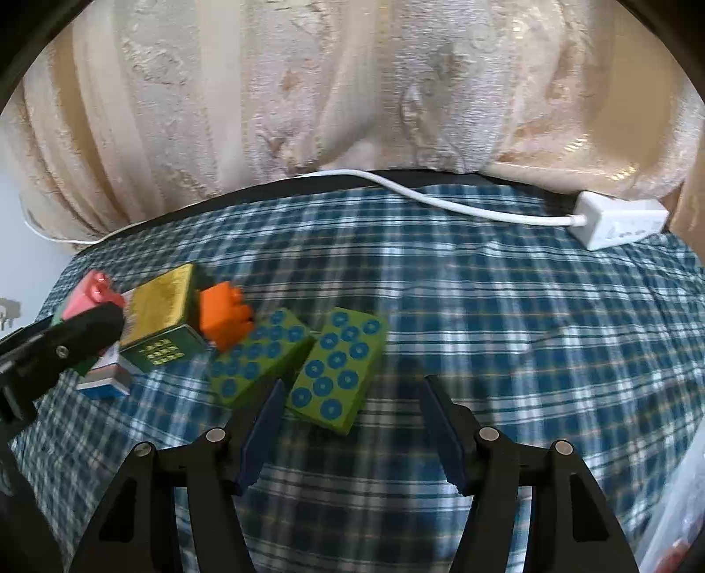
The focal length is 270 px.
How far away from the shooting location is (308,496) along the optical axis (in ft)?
0.329

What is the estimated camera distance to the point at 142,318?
144 millimetres

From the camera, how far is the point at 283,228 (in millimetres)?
236

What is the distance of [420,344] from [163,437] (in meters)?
0.165

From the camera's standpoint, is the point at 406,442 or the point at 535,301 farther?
the point at 535,301

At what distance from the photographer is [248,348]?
13.9 cm

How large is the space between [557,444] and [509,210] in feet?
0.715

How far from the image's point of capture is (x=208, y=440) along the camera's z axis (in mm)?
69

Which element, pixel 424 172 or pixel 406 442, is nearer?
pixel 406 442

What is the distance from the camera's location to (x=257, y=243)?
0.226 metres

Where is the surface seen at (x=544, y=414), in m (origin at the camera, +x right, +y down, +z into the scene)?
(0.095, 0.052, 0.104)

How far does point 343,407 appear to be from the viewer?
111mm

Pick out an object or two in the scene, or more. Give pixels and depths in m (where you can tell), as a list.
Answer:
- white power strip (617,223)
- orange block (225,320): 0.136 m

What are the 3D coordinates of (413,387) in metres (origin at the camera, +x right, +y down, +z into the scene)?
(0.029, 0.038, 0.128)

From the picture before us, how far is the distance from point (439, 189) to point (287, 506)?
27.5 centimetres

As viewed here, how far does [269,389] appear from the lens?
10.0 centimetres

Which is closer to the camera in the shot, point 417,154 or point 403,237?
point 403,237

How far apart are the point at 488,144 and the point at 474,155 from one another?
0.020 m
